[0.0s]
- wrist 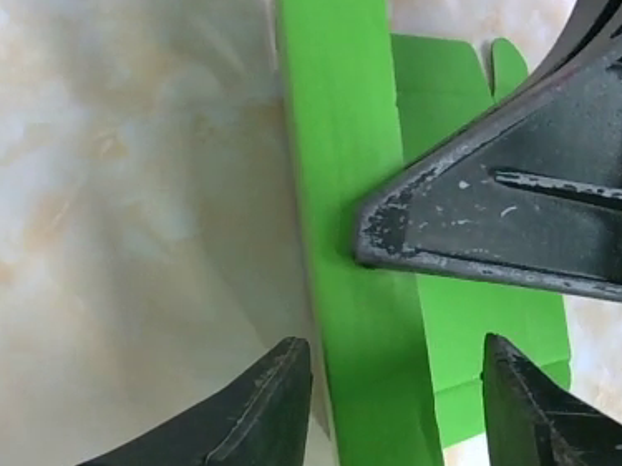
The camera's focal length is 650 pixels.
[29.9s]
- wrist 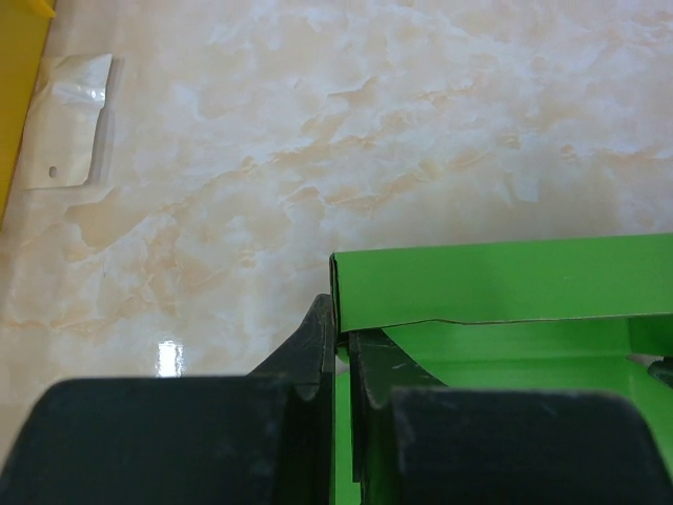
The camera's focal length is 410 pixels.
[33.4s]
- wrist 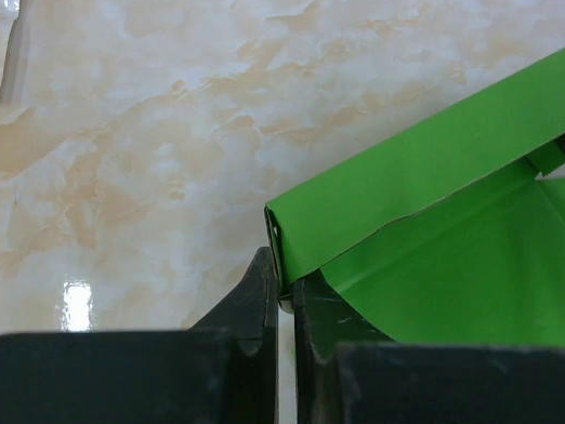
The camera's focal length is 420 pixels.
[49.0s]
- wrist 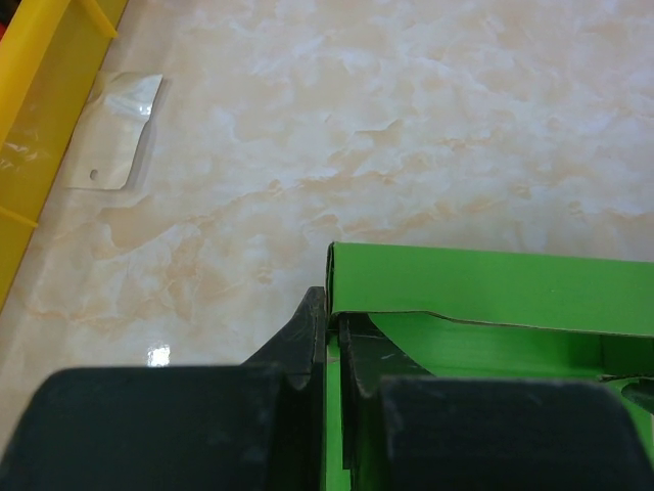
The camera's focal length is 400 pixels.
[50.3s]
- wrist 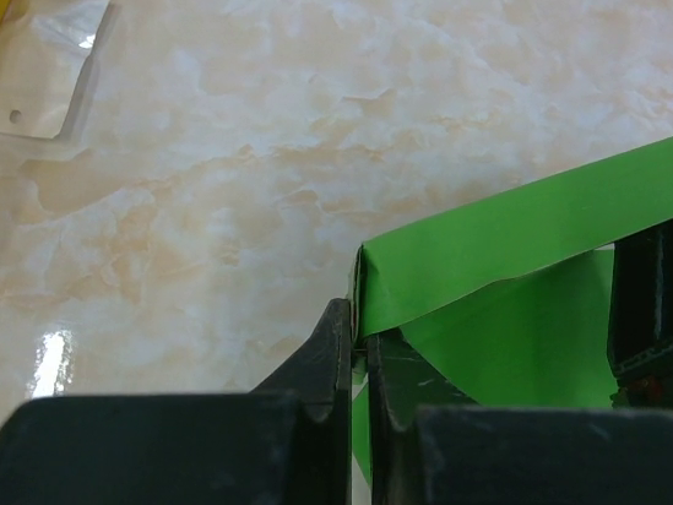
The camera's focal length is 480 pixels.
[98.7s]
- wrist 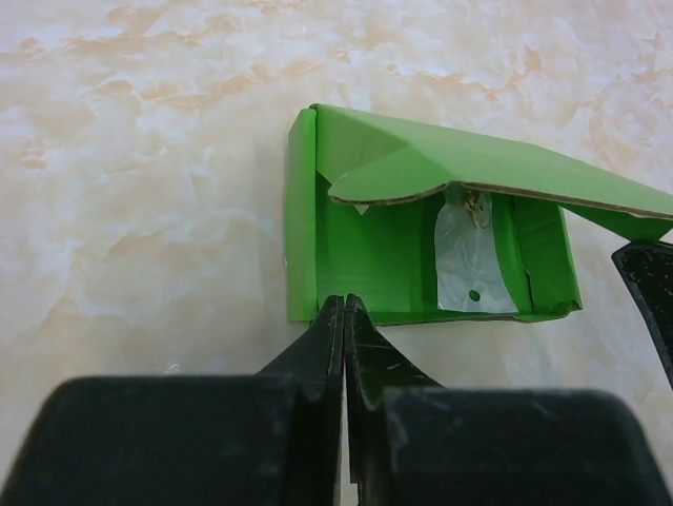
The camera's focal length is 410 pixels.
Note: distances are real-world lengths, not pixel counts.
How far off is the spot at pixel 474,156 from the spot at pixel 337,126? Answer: Just about 5.4 cm.
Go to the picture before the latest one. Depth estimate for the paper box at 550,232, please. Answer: Somewhere near 11.5 cm.
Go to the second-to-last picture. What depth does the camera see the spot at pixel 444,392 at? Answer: Estimated at 8.0 cm.
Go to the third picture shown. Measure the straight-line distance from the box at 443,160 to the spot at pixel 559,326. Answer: I get 12.3 cm.
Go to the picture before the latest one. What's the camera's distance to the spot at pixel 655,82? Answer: That's 27.0 cm.
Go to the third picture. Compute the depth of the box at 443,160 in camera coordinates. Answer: About 11.2 cm.
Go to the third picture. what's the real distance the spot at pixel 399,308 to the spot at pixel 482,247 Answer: About 4.7 cm apart.
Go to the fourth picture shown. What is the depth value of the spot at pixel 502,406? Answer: Around 3.2 cm.
